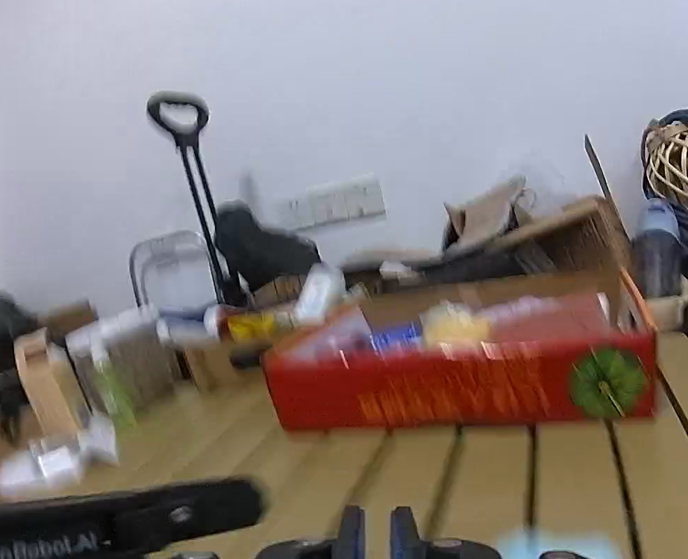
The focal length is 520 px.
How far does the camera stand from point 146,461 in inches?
18.92

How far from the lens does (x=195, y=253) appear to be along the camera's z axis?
1.358 metres

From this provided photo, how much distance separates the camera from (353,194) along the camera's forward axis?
1.194m

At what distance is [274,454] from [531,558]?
9.97 inches

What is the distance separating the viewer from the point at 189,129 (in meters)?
1.042

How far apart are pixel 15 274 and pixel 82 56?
79.3 cm

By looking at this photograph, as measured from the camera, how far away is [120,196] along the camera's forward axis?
4.617 feet

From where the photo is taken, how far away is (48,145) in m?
1.457

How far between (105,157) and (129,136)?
4.24 inches

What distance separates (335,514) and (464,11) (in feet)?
3.506

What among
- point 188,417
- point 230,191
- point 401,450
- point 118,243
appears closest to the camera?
point 401,450

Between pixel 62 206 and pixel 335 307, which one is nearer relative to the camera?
pixel 335 307

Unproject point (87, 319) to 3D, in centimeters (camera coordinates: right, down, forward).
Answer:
(-81.5, 9.0, 151.8)

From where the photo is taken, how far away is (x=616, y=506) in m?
0.244

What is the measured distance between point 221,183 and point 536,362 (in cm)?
109.5

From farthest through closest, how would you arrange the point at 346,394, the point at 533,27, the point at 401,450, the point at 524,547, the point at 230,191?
the point at 230,191 > the point at 533,27 > the point at 346,394 > the point at 401,450 > the point at 524,547

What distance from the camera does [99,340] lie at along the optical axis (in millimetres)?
616

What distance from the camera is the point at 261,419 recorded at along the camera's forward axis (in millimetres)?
519

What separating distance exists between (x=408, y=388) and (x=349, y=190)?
2.790ft

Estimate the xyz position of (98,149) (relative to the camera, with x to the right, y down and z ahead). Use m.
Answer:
(-0.718, -0.416, 1.399)

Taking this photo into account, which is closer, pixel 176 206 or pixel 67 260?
pixel 176 206

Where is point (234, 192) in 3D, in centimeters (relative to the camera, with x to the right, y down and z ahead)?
(-27.5, -22.5, 129.3)

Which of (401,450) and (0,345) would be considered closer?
(401,450)
